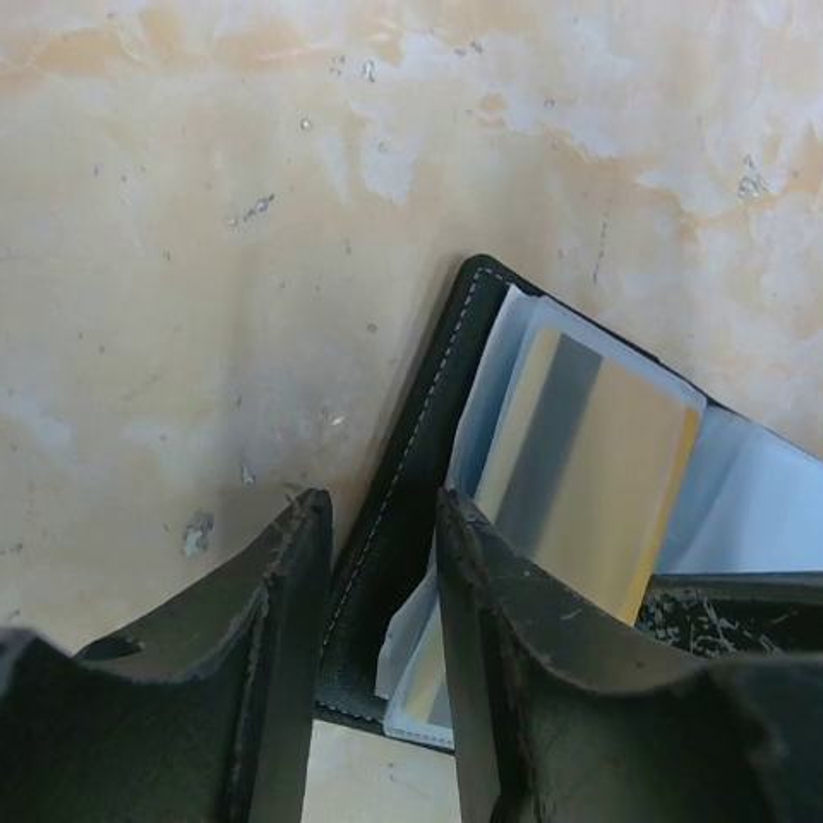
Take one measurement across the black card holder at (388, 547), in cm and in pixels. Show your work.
True size ~ 10.6 cm
Opposite edges: (332, 720), (500, 263)
Apparent size = sqrt((500 - 332)**2 + (720 - 263)**2) = 487 px
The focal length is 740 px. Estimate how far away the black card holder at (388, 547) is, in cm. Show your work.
Depth = focal length * true size / apparent size = 740 * 10.6 / 487 = 16.1 cm
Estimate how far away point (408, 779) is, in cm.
16.6
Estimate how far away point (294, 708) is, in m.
0.103
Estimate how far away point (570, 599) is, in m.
0.090
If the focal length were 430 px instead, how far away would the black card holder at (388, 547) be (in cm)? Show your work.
Depth = focal length * true size / apparent size = 430 * 10.6 / 487 = 9.4 cm
